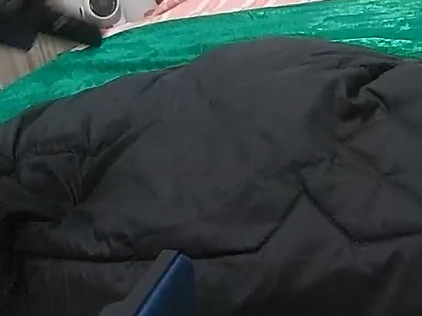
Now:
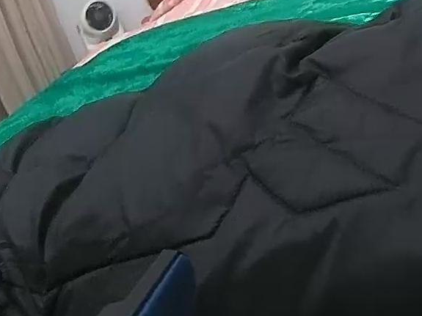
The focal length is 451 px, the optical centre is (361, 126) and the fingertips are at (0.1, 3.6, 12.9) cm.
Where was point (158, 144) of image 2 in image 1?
[193, 148]
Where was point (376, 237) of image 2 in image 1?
out of view
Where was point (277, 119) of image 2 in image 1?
[336, 142]
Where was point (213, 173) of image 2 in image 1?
[265, 185]
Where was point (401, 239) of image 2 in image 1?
out of view
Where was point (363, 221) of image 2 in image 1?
out of view
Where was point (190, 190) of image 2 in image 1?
[236, 198]
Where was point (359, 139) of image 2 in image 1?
[421, 175]
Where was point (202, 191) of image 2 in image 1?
[250, 202]
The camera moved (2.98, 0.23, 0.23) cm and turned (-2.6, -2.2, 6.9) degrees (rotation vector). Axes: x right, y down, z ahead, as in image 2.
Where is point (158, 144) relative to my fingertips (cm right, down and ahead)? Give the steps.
Match in image 1: (193, 148)
Lens distortion: too large to triangulate
Depth ≈ 19.8 cm
Right of the camera ≈ -9.6 cm
Down from the camera ≈ 0.8 cm
From the fingertips = (right, down, depth) − fingertips = (-9.6, 0.8, 19.8) − (0.1, 3.6, 12.9) = (-9.7, -2.8, 6.9) cm
If I closed now, would that point be between the fingertips? no
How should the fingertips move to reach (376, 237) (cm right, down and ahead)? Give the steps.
Match in image 1: out of view, so can't triangulate
Depth ≈ 14.1 cm
Right of the camera = (x − centre x) × depth ÷ focal length = (376 − 361) × 14.1 ÷ 451 = 0.5 cm
Down from the camera = (y − centre y) × depth ÷ focal length = (237 − 126) × 14.1 ÷ 451 = 3.5 cm
From the fingertips = (right, down, depth) − fingertips = (0.5, 3.5, 14.1) − (0.1, 3.6, 12.9) = (0.4, -0.1, 1.2) cm
If I closed now, would that point be between the fingertips? maybe
